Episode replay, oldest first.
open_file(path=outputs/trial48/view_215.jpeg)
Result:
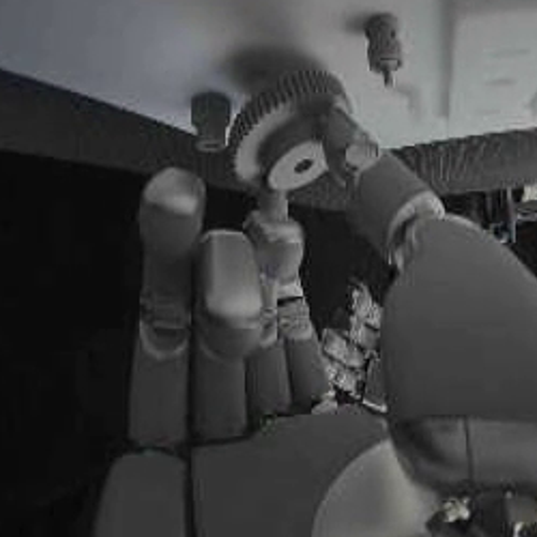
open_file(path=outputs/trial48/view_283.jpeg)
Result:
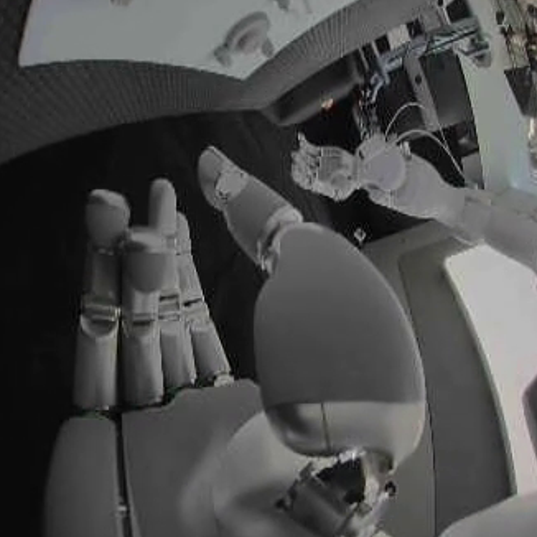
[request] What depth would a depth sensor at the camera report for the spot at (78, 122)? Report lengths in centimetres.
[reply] 16.5
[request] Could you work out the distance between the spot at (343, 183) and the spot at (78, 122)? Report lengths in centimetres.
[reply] 50.0
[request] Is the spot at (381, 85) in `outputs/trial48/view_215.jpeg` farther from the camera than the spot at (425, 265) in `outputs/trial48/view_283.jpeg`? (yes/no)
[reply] no
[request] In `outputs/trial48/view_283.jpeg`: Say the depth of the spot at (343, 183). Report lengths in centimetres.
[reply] 48.5
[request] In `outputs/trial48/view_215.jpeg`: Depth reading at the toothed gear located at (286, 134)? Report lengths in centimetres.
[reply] 11.9
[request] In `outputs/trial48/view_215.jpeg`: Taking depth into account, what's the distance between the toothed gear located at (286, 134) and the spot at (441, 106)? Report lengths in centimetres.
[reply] 11.4
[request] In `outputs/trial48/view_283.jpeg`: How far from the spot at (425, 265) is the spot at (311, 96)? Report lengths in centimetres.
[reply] 212.9
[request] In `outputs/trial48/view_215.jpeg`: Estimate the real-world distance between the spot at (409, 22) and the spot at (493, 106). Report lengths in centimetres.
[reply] 9.0
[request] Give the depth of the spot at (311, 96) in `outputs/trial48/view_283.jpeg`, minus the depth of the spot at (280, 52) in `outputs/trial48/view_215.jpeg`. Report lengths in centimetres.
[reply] 120.1
